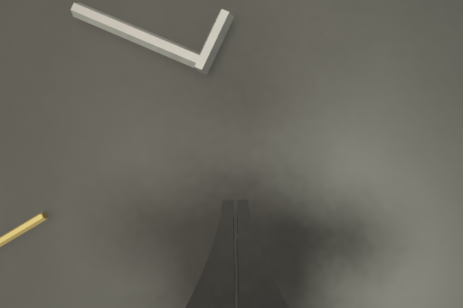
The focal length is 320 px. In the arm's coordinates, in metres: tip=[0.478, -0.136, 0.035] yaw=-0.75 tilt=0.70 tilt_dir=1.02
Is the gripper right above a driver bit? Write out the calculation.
Driver bit: pixel (1, 241)
Spot straight below the gripper: (250, 205)
Gap right in the picture: about -0.132 m
Gap up in the picture: about -0.019 m
Picture right, in the arm's axes = (cos(yaw), sin(yaw)) = (cos(-0.75), sin(-0.75)) = (0.732, -0.682)
Picture up, in the arm's axes = (-sin(yaw), cos(yaw)) = (0.682, 0.732)
Move = gap right * picture right + gap up * picture up = -0.132 * (0.732, -0.682) + (-0.019) * (0.682, 0.732) = (-0.110, 0.076) m
New position = tip + move = (0.478, -0.136) + (-0.110, 0.076) = (0.368, -0.060) m
Length of the move = sqrt((-0.110)^2 + 0.076^2) = 0.134 m
Lined up (within 0.02 m)? 0.134 >= 0.02, so no
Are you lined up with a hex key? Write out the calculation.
Hex key: pixel (159, 41)
Spot straight below the gripper: (250, 205)
Gap right in the picture: about -0.044 m
Gap up in the picture: about 0.083 m
Picture right, in the arm's axes = (cos(yaw), sin(yaw)) = (cos(-0.75), sin(-0.75)) = (0.732, -0.682)
Picture up, in the arm's axes = (-sin(yaw), cos(yaw)) = (0.682, 0.732)
Move = gap right * picture right + gap up * picture up = -0.044 * (0.732, -0.682) + 0.083 * (0.682, 0.732) = (0.024, 0.091) m
New position = tip + move = (0.478, -0.136) + (0.024, 0.091) = (0.502, -0.045) m
Length of the move = sqrt(0.024^2 + 0.091^2) = 0.094 m
Lined up (within 0.02 m)? 0.094 >= 0.02, so no
